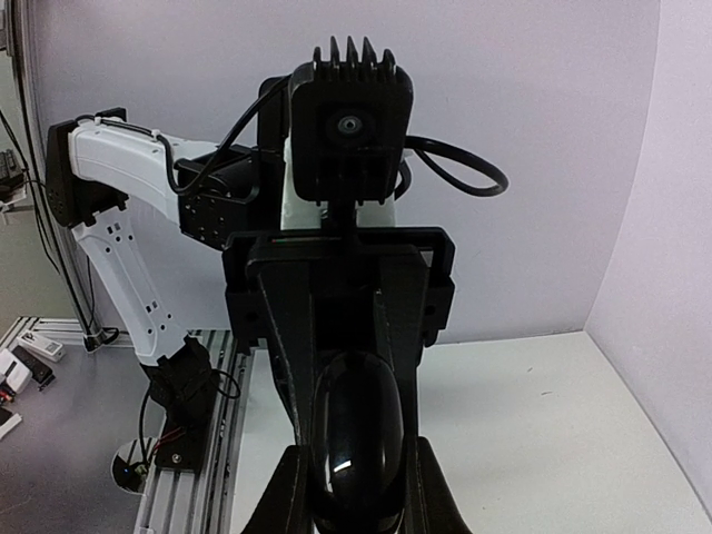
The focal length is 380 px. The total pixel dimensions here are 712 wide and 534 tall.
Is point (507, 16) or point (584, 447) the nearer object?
point (507, 16)

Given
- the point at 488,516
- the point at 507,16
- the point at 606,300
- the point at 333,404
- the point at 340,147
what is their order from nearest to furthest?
the point at 333,404 → the point at 340,147 → the point at 488,516 → the point at 507,16 → the point at 606,300

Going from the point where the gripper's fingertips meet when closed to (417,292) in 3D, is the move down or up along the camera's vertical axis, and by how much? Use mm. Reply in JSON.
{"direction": "up", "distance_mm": 43}

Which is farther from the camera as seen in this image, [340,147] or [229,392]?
[229,392]

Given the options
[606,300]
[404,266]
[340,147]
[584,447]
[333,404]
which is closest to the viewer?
[333,404]

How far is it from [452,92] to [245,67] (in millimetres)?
294

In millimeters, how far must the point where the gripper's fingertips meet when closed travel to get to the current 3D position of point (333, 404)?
24

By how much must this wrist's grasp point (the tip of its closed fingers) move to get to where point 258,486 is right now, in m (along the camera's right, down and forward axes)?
(-0.119, 0.242, 0.354)

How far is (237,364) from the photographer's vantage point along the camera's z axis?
64.0cm

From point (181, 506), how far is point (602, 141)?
858mm

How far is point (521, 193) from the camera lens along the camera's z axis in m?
0.59

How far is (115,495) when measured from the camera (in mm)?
392

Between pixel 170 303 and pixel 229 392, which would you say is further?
pixel 170 303

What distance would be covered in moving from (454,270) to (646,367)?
429mm

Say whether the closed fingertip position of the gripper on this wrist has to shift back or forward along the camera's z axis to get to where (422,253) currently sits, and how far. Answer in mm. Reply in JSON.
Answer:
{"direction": "forward", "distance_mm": 69}

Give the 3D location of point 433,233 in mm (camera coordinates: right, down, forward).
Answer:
(37, -15, 165)

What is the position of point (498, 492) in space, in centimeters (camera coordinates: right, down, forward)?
(20.7, 30.8, 43.6)

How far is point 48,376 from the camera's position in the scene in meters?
0.55

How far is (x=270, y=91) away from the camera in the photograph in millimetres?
198

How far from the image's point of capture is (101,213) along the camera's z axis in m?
0.37

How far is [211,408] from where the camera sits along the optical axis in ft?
1.78

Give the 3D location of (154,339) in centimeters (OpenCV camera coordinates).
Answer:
(-23.7, 8.8, 42.1)

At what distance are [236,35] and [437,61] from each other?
28.1 centimetres

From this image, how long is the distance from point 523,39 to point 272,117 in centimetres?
46.5

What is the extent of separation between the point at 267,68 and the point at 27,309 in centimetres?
78.7

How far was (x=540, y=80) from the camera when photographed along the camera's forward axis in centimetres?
49.1

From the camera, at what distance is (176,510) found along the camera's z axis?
0.39m
